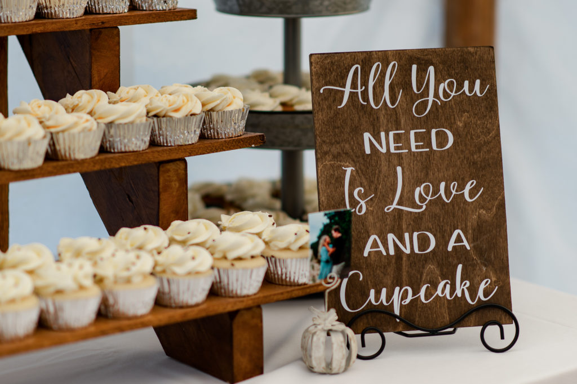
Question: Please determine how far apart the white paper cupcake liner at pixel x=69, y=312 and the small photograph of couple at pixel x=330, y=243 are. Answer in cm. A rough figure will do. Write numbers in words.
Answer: Thirty-four centimetres

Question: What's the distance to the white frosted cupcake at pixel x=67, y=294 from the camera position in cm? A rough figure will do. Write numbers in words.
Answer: One hundred twenty-five centimetres

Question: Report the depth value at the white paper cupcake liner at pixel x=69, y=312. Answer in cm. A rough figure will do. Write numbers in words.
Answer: One hundred twenty-five centimetres

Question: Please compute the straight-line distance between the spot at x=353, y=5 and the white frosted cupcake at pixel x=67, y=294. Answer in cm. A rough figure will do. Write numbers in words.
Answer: Eighty centimetres

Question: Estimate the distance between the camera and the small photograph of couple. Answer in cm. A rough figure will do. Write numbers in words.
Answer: One hundred forty centimetres

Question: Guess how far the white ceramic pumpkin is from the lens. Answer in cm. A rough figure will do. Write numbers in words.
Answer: One hundred forty-two centimetres

